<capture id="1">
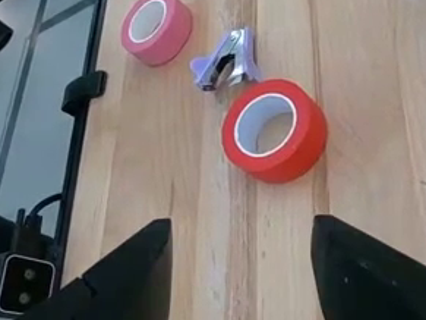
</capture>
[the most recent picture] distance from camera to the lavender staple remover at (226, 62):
34.5 cm
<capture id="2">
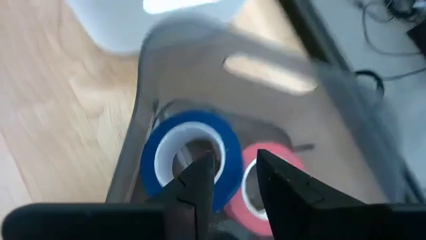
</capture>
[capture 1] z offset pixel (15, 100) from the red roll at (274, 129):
200.7 cm
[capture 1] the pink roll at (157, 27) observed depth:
39.6 cm
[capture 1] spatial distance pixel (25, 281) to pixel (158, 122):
16.0 cm
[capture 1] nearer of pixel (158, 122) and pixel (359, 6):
pixel (359, 6)
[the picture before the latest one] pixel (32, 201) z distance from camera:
189.3 cm
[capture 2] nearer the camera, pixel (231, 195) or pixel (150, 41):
pixel (231, 195)
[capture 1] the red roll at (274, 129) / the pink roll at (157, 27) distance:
15.8 cm
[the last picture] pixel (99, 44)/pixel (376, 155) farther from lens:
pixel (376, 155)
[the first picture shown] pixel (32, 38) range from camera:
244.6 cm
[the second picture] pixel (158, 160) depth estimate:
12.6 cm
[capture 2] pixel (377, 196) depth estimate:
20.0 cm
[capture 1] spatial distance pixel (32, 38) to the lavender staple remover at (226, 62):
237.5 cm
